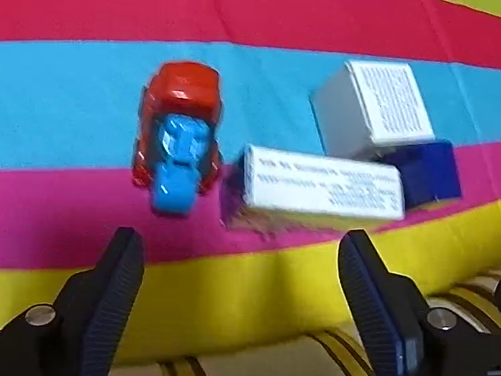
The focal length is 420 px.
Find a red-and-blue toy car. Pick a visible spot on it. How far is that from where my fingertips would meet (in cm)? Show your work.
Where the fingertips would meet: pixel (237, 235), depth ≈ 13.1 cm
Red-and-blue toy car: pixel (177, 154), depth ≈ 14.7 cm
Forward = object depth - fingertip depth = 14.7 - 13.1 = 1.6 cm
Right of the fingertips ≈ -2.1 cm
Down from the fingertips ≈ -2.5 cm
Total distance = √(forward² + right² + down²) = √(1.6² + (-2.1)² + (-2.5)²) = 3.6 cm
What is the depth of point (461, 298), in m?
0.18
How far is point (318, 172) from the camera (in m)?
0.16
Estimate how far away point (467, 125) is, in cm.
25.0
